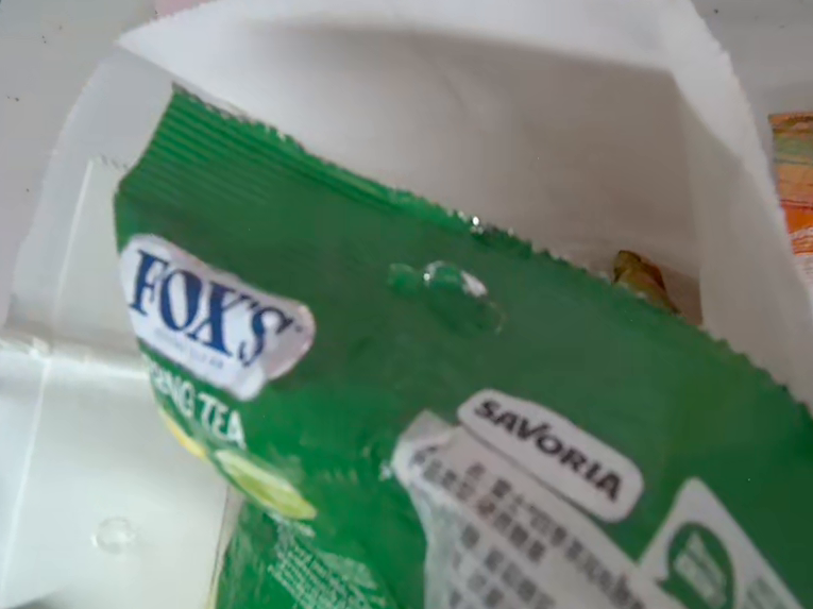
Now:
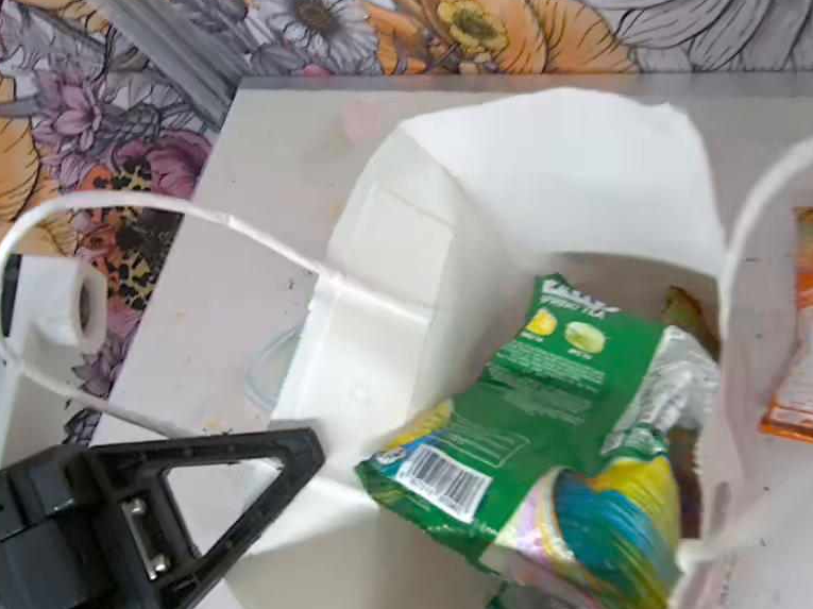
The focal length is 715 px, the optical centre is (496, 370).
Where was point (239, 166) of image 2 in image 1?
[18, 80]
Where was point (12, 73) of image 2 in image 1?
out of view
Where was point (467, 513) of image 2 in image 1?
out of view
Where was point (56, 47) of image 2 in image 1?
out of view
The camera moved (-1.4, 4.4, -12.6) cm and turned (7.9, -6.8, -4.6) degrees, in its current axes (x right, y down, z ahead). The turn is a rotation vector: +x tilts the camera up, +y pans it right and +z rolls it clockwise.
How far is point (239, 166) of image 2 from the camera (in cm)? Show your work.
Same point in image 1: (18, 80)
Lens distortion: small, but non-square pixels can throw off triangulation
Estimated depth ≈ 74.3 cm
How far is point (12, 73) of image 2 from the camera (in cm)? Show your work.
Same point in image 1: out of view, so can't triangulate
Estimated depth ≈ 64.9 cm
